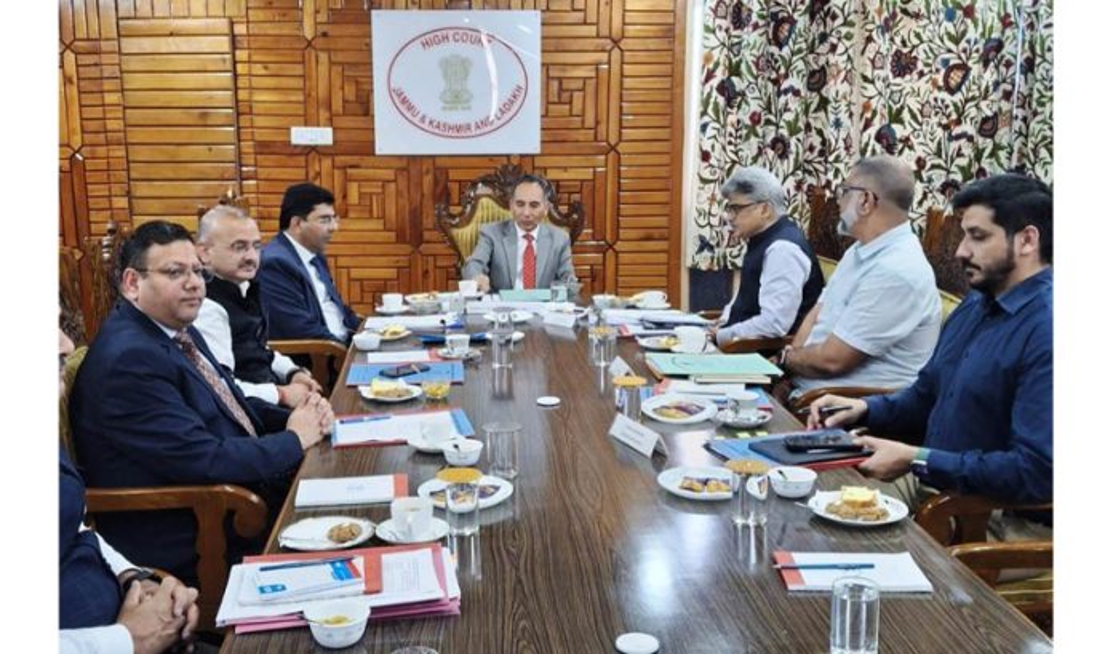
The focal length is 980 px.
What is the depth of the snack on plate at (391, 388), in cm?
243.6
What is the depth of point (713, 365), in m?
2.721
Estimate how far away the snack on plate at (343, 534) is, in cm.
153.8
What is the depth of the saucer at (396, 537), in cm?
154.0
